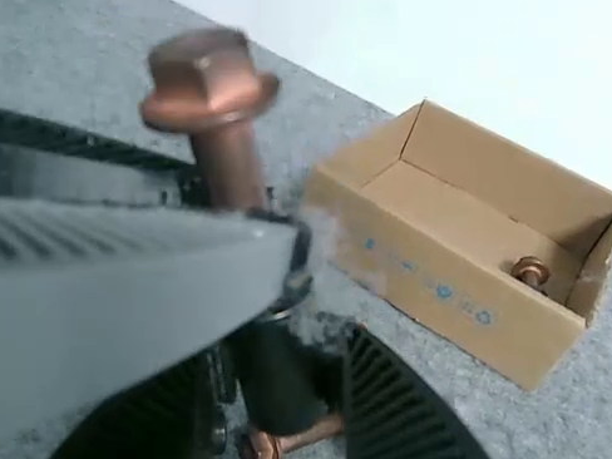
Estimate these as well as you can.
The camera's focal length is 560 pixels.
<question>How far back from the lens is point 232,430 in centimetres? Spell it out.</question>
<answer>twenty-two centimetres</answer>
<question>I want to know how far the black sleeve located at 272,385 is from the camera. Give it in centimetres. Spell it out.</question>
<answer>eleven centimetres</answer>
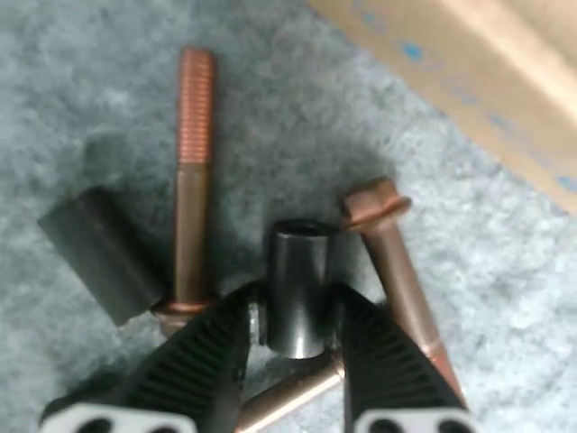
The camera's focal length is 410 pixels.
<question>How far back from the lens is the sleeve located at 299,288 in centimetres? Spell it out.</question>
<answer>ten centimetres</answer>
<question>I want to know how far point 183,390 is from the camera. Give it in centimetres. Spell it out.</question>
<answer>eight centimetres</answer>
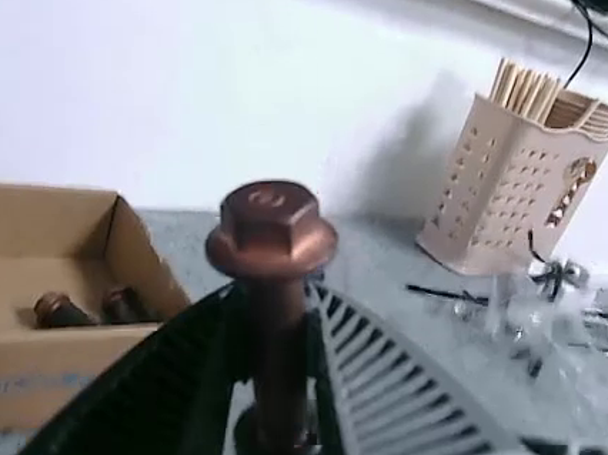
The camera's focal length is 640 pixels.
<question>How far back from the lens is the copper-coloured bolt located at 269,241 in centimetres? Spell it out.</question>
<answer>eleven centimetres</answer>
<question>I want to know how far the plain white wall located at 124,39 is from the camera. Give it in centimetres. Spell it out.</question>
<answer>forty-six centimetres</answer>
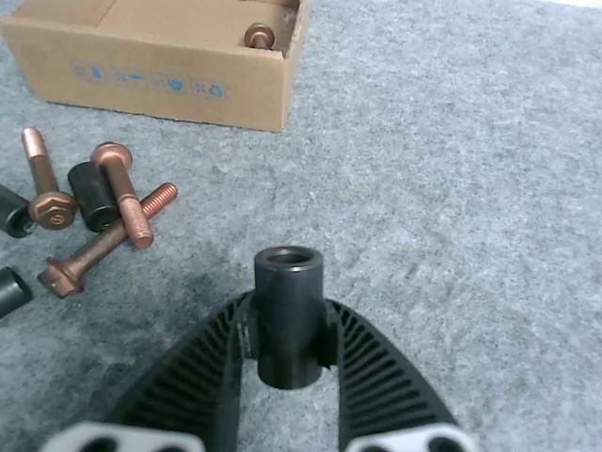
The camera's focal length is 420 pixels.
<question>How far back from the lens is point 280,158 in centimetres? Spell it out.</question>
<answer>twenty-four centimetres</answer>
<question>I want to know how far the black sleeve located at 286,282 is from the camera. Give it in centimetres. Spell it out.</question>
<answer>eleven centimetres</answer>
